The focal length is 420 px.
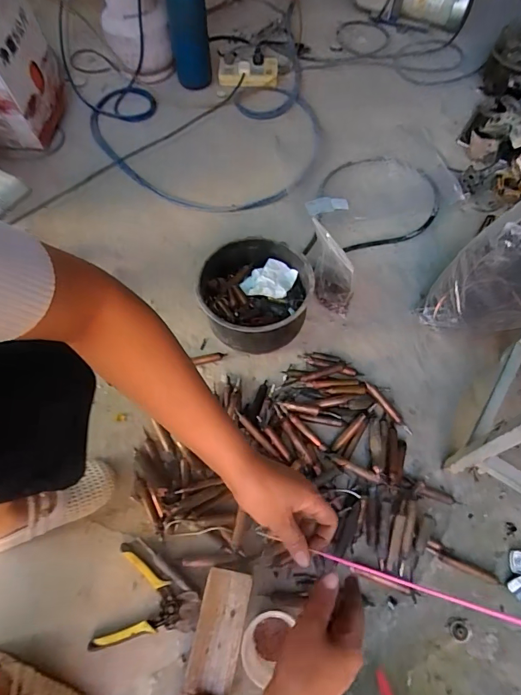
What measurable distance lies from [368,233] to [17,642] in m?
1.069

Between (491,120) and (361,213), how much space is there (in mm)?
466

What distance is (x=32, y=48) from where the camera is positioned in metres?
1.031

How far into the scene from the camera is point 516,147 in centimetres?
108.1

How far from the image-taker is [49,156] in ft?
3.786

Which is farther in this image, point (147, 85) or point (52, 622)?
point (147, 85)

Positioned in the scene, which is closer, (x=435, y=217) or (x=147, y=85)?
(x=435, y=217)

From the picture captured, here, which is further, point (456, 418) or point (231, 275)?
point (231, 275)

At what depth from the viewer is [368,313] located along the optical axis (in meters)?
0.952

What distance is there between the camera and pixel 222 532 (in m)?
0.737

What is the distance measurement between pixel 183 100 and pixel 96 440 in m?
1.056

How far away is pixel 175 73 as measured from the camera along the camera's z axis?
126.7 centimetres

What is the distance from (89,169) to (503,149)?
3.669 feet

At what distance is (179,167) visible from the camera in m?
1.139

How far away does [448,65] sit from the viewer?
4.534ft

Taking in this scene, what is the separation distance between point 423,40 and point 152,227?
1145 millimetres

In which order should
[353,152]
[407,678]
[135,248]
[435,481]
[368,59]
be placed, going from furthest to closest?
[368,59], [353,152], [135,248], [435,481], [407,678]

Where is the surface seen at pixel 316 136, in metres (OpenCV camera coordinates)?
(0.160, -0.599, 1.186)

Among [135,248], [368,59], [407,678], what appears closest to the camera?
[407,678]

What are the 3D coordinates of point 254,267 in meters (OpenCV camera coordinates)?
(-0.011, -0.173, 0.911)

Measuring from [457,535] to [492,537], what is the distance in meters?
0.062

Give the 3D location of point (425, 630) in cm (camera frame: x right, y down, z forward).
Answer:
(27.1, 46.3, 67.5)

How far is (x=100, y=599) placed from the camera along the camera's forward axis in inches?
27.26
